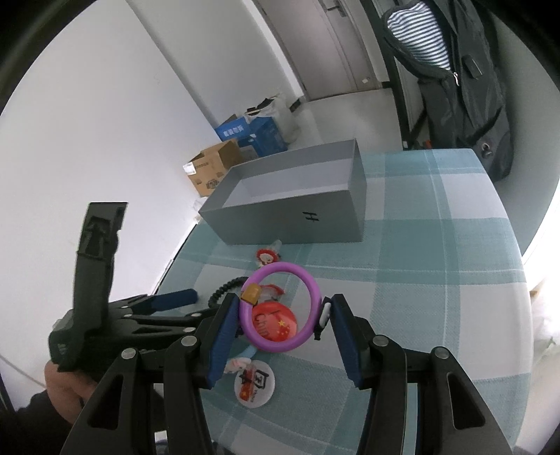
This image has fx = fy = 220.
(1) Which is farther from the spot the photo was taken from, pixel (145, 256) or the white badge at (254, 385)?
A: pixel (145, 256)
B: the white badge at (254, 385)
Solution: A: pixel (145, 256)
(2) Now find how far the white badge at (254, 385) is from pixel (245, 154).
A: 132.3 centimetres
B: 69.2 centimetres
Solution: A: 132.3 centimetres
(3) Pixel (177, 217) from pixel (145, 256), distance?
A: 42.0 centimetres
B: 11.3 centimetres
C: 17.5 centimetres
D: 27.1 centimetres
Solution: D: 27.1 centimetres
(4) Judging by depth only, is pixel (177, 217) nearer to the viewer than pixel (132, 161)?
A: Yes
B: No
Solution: B: No
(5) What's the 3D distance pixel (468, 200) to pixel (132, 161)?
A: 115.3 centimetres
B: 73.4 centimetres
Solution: A: 115.3 centimetres
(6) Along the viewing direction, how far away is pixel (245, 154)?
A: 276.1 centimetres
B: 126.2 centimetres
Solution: B: 126.2 centimetres
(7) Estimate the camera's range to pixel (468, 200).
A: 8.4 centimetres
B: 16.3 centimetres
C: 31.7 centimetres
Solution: B: 16.3 centimetres
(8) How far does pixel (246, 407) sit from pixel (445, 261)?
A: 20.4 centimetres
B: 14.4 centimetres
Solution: A: 20.4 centimetres
